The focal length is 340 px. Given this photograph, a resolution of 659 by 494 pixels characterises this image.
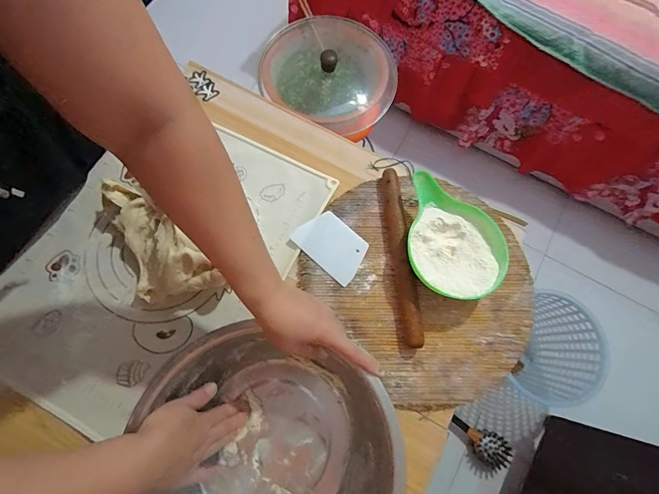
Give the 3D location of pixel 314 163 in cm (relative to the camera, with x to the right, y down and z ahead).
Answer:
(-2.7, -15.0, 60.2)

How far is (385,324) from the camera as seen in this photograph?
0.512m

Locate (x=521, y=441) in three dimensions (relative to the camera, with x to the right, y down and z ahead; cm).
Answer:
(56.3, 57.2, 98.9)

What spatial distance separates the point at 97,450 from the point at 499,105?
117.5 centimetres

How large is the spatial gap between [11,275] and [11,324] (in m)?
0.074

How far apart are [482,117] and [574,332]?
0.683 m

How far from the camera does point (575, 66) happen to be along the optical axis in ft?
2.645

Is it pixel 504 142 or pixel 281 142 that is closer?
pixel 281 142

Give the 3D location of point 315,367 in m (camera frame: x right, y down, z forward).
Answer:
(-0.021, 0.172, 0.481)

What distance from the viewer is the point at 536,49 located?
82.7 cm

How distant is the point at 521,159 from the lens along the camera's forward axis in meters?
1.136

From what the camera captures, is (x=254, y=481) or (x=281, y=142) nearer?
(x=254, y=481)

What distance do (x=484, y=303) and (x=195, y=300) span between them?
0.447m

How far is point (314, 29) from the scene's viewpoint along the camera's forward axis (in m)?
0.862

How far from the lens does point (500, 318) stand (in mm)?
523

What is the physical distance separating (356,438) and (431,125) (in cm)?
108.6

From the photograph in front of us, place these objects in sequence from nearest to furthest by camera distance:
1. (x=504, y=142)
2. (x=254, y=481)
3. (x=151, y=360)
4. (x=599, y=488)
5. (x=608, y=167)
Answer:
(x=254, y=481) → (x=151, y=360) → (x=599, y=488) → (x=608, y=167) → (x=504, y=142)

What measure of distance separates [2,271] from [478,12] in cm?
111.0

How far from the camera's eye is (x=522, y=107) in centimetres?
97.7

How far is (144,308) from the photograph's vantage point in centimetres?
51.5

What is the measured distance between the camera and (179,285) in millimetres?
472

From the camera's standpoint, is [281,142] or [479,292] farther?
[281,142]

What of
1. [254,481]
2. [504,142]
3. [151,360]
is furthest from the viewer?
[504,142]
